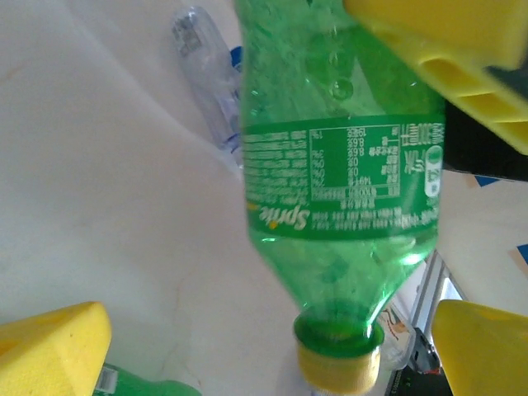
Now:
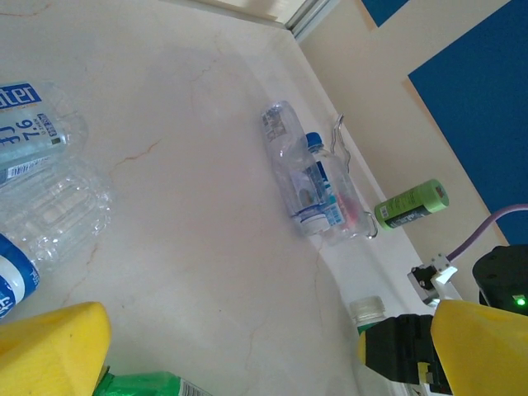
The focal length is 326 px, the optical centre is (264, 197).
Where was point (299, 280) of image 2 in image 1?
[236, 218]
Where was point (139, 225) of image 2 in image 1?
[4, 174]
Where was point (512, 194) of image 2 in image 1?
hidden
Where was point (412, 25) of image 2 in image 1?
out of view
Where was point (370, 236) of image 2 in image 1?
hidden
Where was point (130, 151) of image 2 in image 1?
out of view
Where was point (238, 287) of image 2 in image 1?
[157, 235]
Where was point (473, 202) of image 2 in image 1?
hidden
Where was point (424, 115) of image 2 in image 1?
hidden
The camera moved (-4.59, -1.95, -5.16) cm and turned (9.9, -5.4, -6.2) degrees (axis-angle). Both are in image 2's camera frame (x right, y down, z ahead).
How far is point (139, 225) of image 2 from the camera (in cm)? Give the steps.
Match in image 1: (4, 174)
Lens distortion: small
Without the rotation = (4, 174) rotated by (-9.9, 5.4, 6.2) degrees = (52, 206)
Shift in x = 52 − 139 = -87 px
Pixels from centre = 52 − 264 = -212 px
Depth = (focal length × move right − pixels from centre × move ahead) / shift = (326 × (-4.59) − (-212) × (-5.16)) / (-87) = (-1496.34 − 1093.92) / (-87) = -2590.26 / (-87) = 29.8 cm
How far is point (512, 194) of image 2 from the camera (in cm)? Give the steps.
Match in image 1: hidden, so can't triangulate
Depth ≈ 54.5 cm
